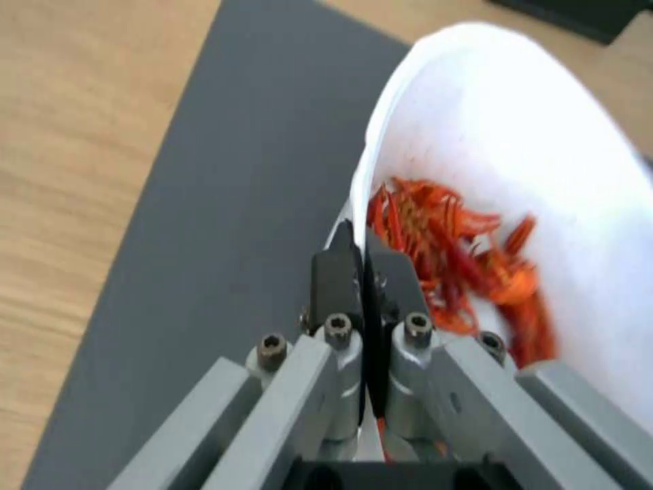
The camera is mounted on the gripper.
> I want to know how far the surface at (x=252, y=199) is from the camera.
Roughly 9.5 in.
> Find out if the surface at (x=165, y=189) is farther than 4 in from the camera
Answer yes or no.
Yes.
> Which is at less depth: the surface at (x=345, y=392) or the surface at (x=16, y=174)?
The surface at (x=345, y=392).
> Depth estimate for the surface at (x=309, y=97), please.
Roughly 11.4 in.
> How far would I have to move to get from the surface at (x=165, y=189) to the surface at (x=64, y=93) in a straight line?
Roughly 3.7 in.
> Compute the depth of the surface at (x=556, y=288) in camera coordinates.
Roughly 9.1 in.
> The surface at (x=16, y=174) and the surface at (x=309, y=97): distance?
Roughly 8.2 in.
